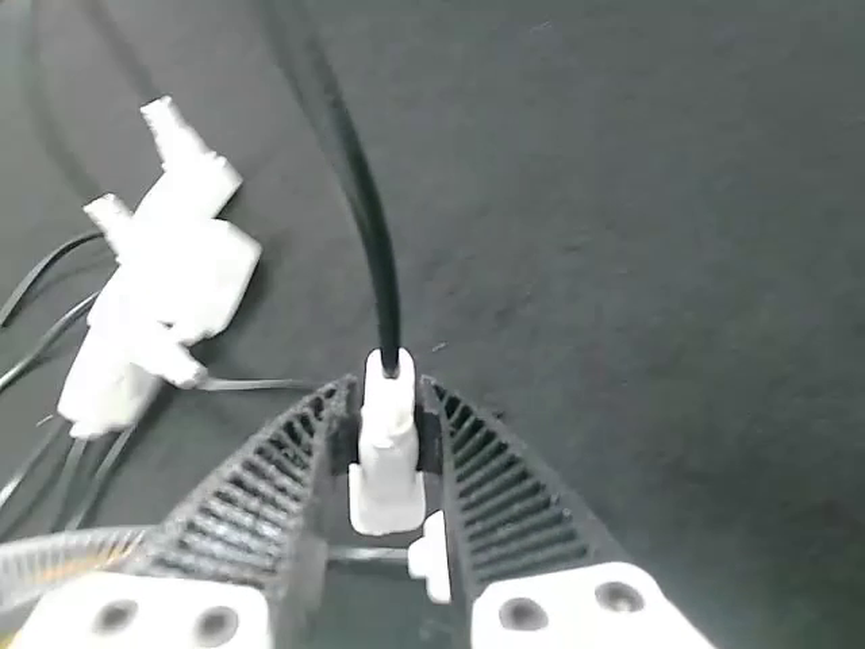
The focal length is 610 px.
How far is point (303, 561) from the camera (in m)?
0.09
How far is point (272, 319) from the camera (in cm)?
29.7
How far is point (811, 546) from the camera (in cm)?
18.3
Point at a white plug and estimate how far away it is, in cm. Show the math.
Position in the image: (385, 486)
Opposite edges: (359, 443), (418, 440)
Apparent span = sqrt((418 - 359)^2 + (443 - 440)^2) = 59 px
Physical span ≈ 1.2 cm
Distance = focal length * physical span / apparent span = 610 * 1.2 / 59 = 12.4 cm
